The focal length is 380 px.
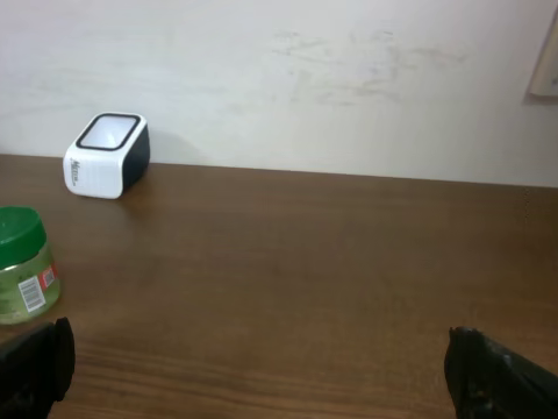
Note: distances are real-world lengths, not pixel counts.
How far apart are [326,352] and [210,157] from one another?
0.406 metres

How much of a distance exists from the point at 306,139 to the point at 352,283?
0.289m

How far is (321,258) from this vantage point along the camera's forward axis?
1.390 feet

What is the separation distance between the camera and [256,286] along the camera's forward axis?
0.374 m

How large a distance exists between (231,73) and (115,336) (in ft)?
1.340

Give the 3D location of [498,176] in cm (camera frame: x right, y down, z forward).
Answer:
(34.8, -5.3, 62.7)

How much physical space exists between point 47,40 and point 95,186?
0.252 metres

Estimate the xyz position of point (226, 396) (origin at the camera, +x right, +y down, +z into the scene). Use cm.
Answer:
(-3.8, 13.4, 26.9)

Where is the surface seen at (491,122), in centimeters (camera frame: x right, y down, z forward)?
(31.6, -13.0, 58.6)

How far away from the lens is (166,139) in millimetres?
615

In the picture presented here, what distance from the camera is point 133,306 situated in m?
0.338

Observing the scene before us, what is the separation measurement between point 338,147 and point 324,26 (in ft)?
0.589

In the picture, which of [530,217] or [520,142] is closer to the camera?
[530,217]

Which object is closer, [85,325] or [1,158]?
[85,325]

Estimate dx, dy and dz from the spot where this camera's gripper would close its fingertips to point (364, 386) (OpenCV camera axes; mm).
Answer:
(71, 97, 191)

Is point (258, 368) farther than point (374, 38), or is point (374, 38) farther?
point (374, 38)

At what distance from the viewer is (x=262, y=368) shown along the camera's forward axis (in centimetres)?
29.3

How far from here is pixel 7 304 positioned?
29.4 centimetres

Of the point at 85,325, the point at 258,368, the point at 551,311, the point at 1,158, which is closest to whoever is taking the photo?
the point at 258,368

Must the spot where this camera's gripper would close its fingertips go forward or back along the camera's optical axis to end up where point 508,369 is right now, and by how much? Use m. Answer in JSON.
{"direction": "back", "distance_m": 0.019}

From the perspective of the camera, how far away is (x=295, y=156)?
2.043 feet

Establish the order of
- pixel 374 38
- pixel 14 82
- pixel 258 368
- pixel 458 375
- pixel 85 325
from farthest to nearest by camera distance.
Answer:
1. pixel 14 82
2. pixel 374 38
3. pixel 85 325
4. pixel 258 368
5. pixel 458 375

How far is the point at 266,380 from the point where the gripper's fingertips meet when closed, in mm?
211

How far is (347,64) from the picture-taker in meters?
0.552

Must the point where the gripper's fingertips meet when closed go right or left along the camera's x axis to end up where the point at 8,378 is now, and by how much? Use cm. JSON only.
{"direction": "left", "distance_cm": 4.7}

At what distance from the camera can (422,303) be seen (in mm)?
372

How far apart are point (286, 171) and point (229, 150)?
101mm
